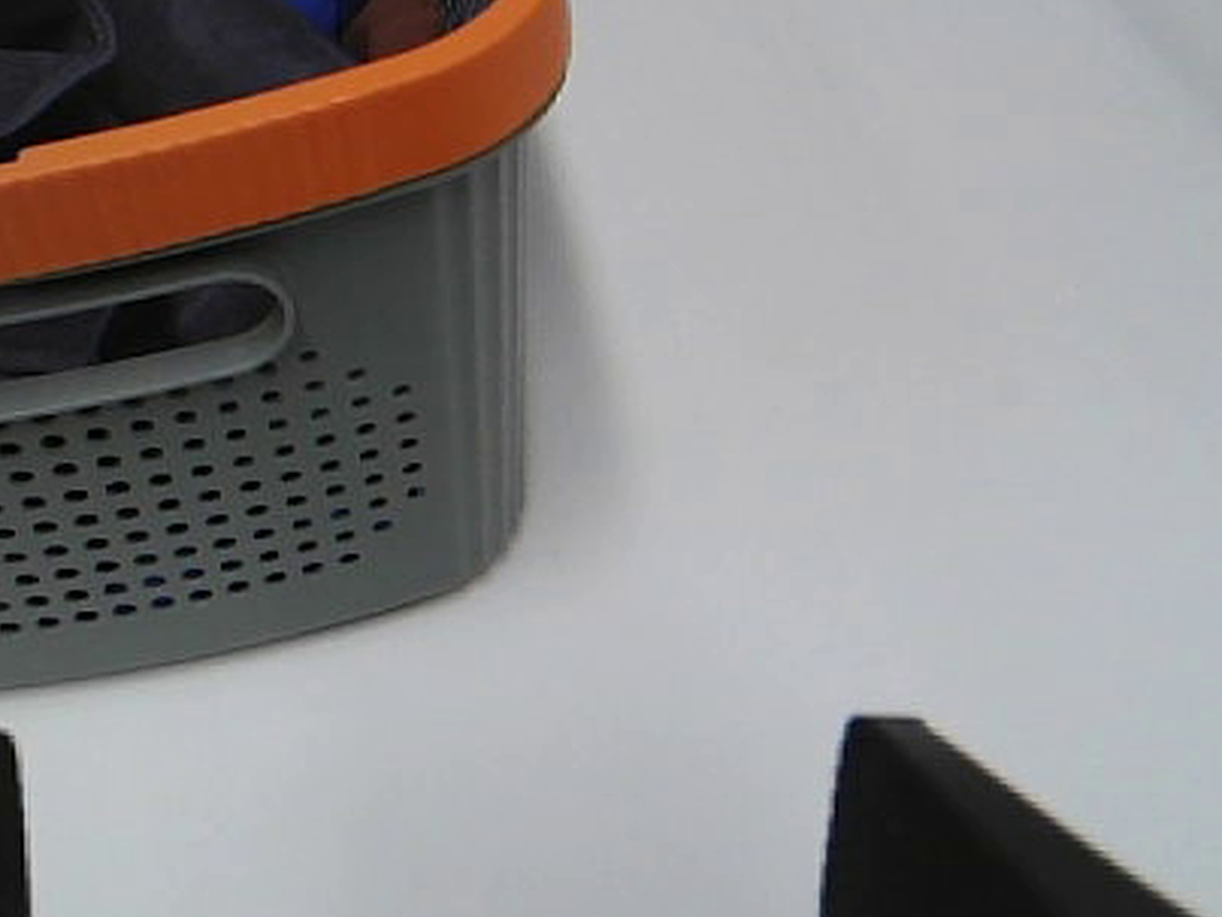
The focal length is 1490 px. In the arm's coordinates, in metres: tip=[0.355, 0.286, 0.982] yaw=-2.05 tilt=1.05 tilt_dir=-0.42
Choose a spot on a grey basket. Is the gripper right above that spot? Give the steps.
Grey basket: pixel (128, 537)
Going straight down, the gripper lands: below the picture
Error right in the picture: about -0.087 m
Error up in the picture: about 0.165 m
Picture right, in the arm's axes = (cos(yaw), sin(yaw)) = (cos(-2.05), sin(-2.05)) = (-0.461, -0.887)
Picture up, in the arm's axes = (-sin(yaw), cos(yaw)) = (0.887, -0.461)
Move = error right * picture right + error up * picture up = -0.087 * (-0.461, -0.887) + 0.165 * (0.887, -0.461) = (0.186, 0.001) m
New position = tip + move = (0.355, 0.286) + (0.186, 0.001) = (0.541, 0.287) m
Distance to move = sqrt(0.186^2 + 0.001^2) = 0.186 m
Lined up (within 0.02 m)? 0.186 >= 0.02, so no
